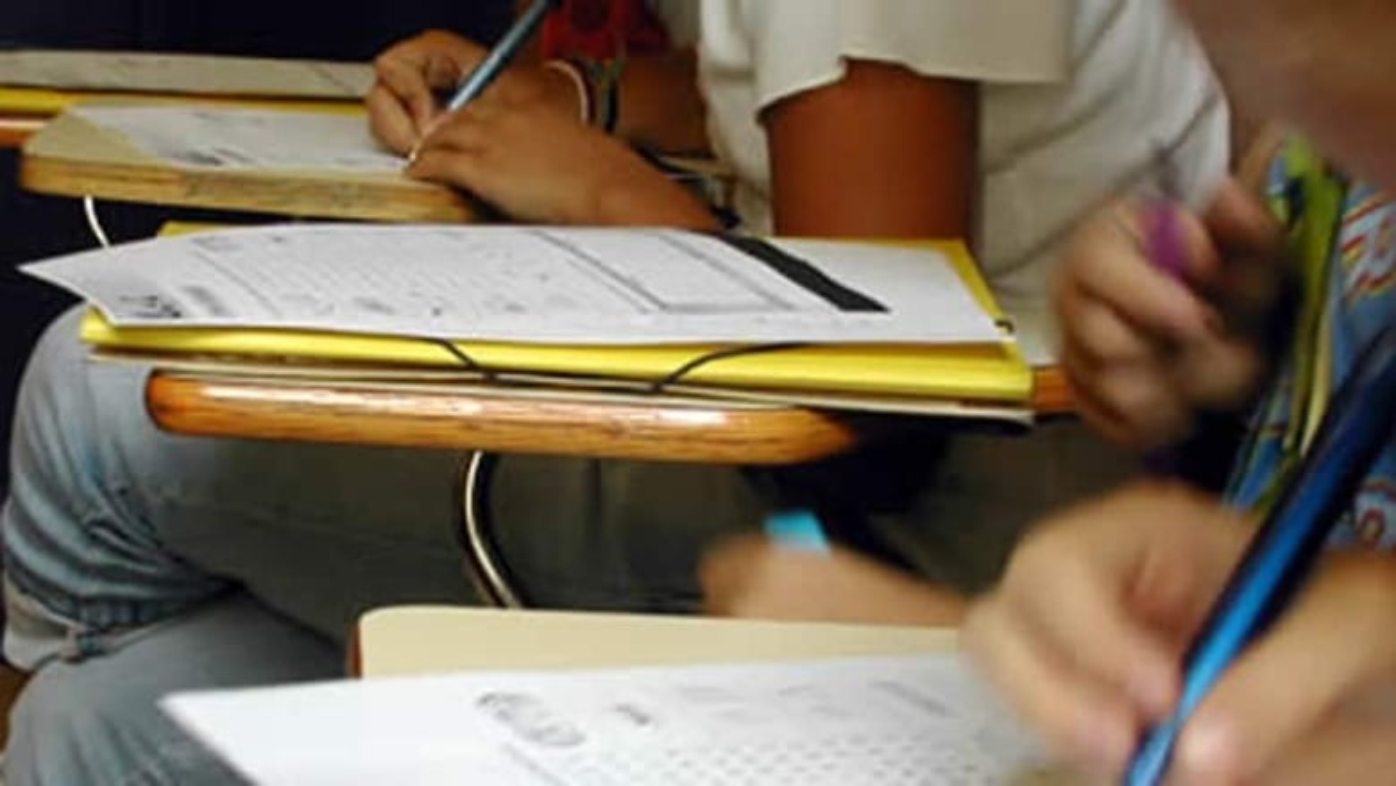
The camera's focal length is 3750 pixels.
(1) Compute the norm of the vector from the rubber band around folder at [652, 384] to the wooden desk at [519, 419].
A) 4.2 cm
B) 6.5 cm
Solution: A)
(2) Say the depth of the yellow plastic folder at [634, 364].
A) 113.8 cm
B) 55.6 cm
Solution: A)
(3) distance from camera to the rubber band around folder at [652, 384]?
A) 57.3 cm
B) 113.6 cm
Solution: B)
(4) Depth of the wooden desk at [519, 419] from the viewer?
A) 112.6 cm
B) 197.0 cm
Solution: A)
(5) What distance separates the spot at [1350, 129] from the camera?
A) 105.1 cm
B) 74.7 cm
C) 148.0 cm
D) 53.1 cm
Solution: B)
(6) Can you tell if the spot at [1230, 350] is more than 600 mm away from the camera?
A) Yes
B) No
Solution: A)
